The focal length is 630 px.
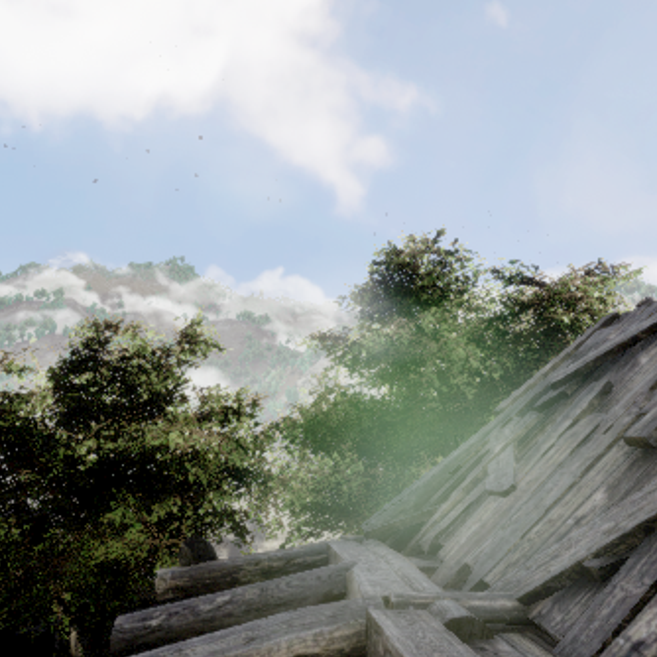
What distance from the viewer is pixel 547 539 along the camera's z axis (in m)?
5.29

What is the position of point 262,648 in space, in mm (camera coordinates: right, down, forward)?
(-452, 2043, 4453)

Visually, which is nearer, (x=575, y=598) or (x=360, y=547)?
(x=575, y=598)

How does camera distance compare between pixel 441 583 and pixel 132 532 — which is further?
pixel 132 532

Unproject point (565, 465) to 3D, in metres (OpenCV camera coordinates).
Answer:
(2.21, 1.23, 6.30)

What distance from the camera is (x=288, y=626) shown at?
4.56 m

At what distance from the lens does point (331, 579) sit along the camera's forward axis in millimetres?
6725

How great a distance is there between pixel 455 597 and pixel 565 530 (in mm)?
1102

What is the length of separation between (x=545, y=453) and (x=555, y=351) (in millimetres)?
9235

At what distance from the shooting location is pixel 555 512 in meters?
5.60

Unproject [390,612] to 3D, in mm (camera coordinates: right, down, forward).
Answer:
(375, 1766, 4350)

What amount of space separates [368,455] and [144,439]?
18.8 ft

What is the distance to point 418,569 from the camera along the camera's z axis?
20.7 feet

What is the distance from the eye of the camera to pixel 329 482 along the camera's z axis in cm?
1391

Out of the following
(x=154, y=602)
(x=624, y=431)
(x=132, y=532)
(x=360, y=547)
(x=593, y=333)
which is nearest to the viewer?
(x=624, y=431)

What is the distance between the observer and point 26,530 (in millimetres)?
16739

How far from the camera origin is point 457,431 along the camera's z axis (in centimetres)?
1748

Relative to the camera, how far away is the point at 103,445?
14.4m

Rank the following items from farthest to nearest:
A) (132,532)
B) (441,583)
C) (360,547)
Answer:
1. (132,532)
2. (360,547)
3. (441,583)

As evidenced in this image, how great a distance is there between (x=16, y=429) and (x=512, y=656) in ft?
46.2

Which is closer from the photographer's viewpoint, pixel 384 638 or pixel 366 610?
pixel 384 638

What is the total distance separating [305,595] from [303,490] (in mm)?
6178

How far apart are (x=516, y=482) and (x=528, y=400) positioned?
2.83 metres
